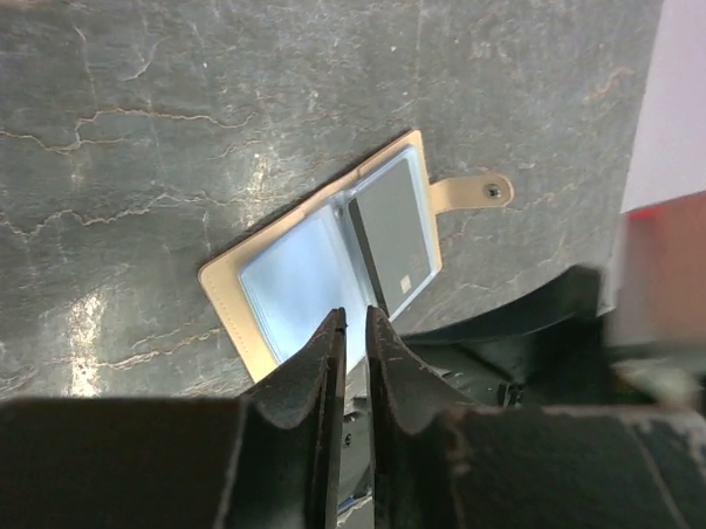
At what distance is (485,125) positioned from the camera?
13.38 inches

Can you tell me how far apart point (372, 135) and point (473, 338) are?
0.13 m

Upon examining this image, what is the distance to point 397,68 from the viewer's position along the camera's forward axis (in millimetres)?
257

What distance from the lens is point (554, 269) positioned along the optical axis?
20.38 inches

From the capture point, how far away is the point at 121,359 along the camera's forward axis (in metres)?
0.18

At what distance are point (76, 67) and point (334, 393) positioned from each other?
135 mm

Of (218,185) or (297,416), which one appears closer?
(297,416)

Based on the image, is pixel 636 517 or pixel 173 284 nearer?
pixel 636 517

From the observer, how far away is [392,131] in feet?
0.87

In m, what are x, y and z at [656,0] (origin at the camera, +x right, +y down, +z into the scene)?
(0.417, -0.363, 0.616)

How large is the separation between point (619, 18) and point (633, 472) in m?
0.64

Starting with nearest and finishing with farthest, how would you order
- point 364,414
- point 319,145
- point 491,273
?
point 319,145 → point 364,414 → point 491,273

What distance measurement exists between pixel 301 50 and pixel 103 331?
145 mm

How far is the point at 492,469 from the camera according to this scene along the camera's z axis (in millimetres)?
31

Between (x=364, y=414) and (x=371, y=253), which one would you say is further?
(x=364, y=414)

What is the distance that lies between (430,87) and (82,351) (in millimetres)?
234

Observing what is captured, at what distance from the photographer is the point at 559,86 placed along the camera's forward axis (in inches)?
16.80

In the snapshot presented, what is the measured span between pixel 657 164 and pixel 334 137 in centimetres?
65.3

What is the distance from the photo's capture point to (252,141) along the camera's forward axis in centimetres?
19.9

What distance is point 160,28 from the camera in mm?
162

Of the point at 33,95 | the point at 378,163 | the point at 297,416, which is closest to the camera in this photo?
the point at 297,416

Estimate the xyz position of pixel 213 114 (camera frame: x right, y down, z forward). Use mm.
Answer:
(-56, -60, 183)

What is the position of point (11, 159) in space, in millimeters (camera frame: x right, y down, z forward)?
(-104, -32, 139)
